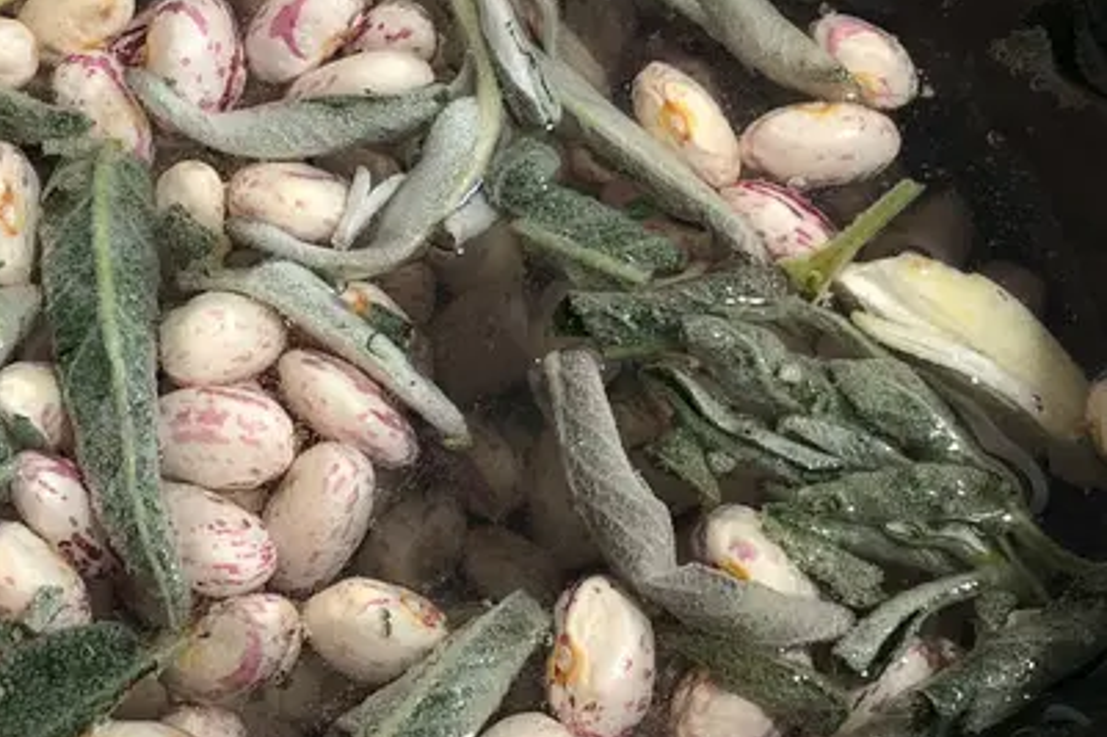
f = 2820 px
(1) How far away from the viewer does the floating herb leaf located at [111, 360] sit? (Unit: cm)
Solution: 27.5 centimeters
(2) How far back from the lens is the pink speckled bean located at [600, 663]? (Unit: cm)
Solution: 26.8 centimeters
